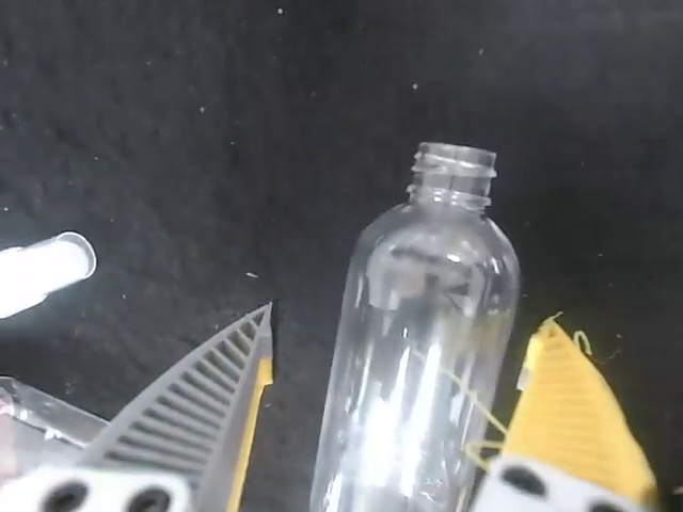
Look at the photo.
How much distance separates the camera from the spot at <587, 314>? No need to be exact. 139mm from the camera.
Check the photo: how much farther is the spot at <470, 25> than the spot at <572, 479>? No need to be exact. Depth difference is 68mm.
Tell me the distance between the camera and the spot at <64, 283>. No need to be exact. The depth is 197mm.
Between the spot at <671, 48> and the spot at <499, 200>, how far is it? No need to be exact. Just about 56mm.
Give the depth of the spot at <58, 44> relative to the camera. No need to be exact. About 200mm.
